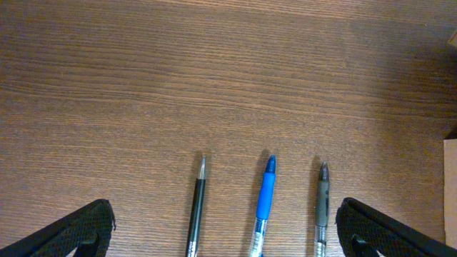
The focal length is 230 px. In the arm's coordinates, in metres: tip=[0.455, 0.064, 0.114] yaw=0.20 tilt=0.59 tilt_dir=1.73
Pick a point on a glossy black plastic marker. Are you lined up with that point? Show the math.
Glossy black plastic marker: at (198, 191)
Where the gripper would land: (223, 182)
Gap right in the picture ≈ -0.023 m
Gap up in the picture ≈ -0.008 m
Picture right, in the arm's axes = (cos(yaw), sin(yaw)) = (cos(0.20), sin(0.20)) = (0.980, 0.199)
Picture up, in the arm's axes = (-sin(yaw), cos(yaw)) = (-0.199, 0.980)
Move = gap right × picture right + gap up × picture up = -0.023 × (0.980, 0.199) + (-0.008) × (-0.199, 0.980) = (-0.021, -0.012) m
Target = tip + move = (0.455, 0.064) + (-0.021, -0.012) = (0.434, 0.052) m
Length of the move = √((-0.021)² + (-0.012)²) = 0.024 m
Lined up (within 0.02 m)? 0.024 ≥ 0.02, so no
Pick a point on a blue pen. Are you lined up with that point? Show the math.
Blue pen: at (265, 196)
Where the gripper would land: (223, 182)
Gap right in the picture ≈ 0.037 m
Gap up in the picture ≈ -0.012 m
Picture right, in the arm's axes = (cos(yaw), sin(yaw)) = (cos(0.20), sin(0.20)) = (0.980, 0.199)
Picture up, in the arm's axes = (-sin(yaw), cos(yaw)) = (-0.199, 0.980)
Move = gap right × picture right + gap up × picture up = 0.037 × (0.980, 0.199) + (-0.012) × (-0.199, 0.980) = (0.039, -0.004) m
Target = tip + move = (0.455, 0.064) + (0.039, -0.004) = (0.494, 0.060) m
Length of the move = √(0.039² + (-0.004)²) = 0.039 m
Lined up (within 0.02 m)? 0.039 ≥ 0.02, so no
